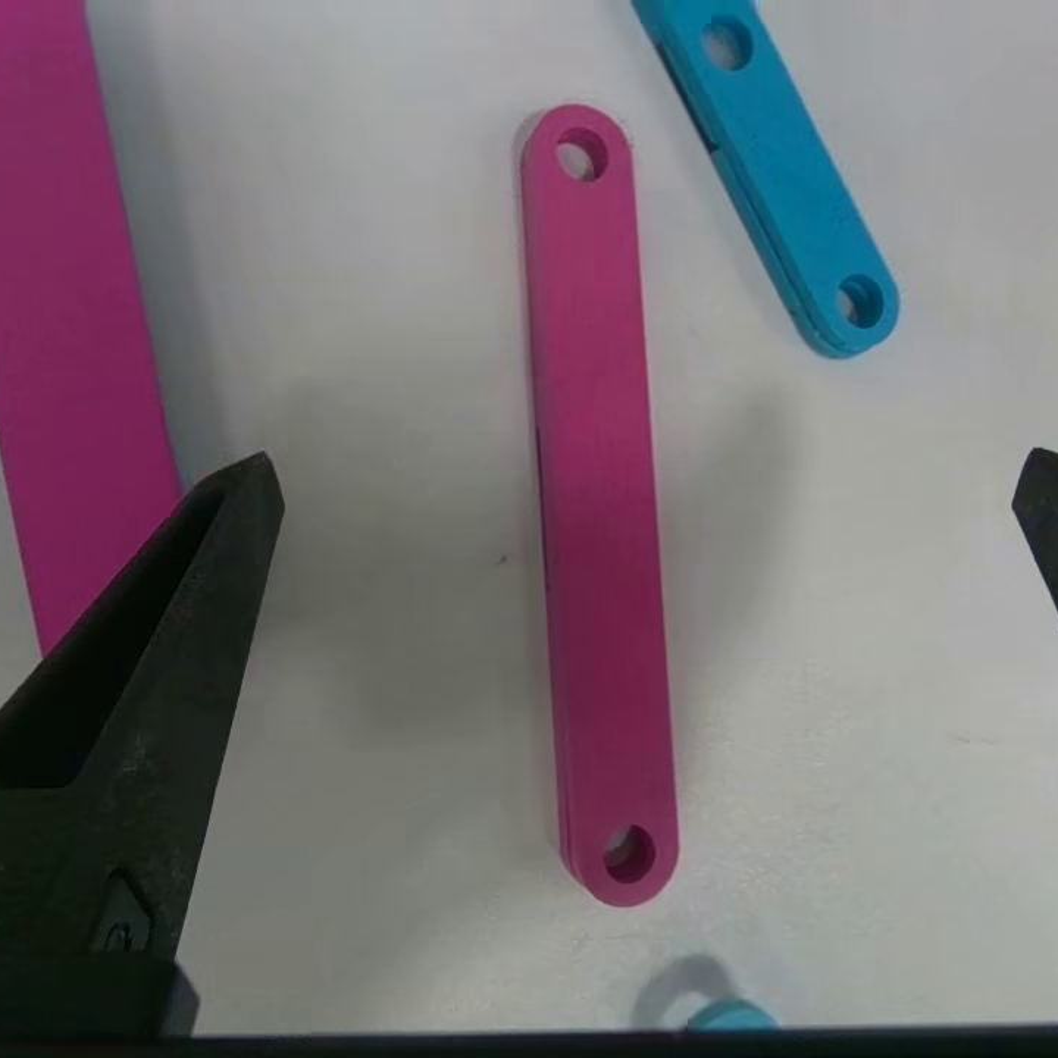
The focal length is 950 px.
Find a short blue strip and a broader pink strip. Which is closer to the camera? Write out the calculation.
Short blue strip: at (776, 182), depth ≈ 16.5 cm
Broader pink strip: at (43, 294), depth ≈ 12.4 cm
Comparison: 12.4 < 16.5
Answer: broader pink strip
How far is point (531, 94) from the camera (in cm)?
15.8
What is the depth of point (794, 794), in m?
0.17
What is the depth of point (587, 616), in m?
0.15
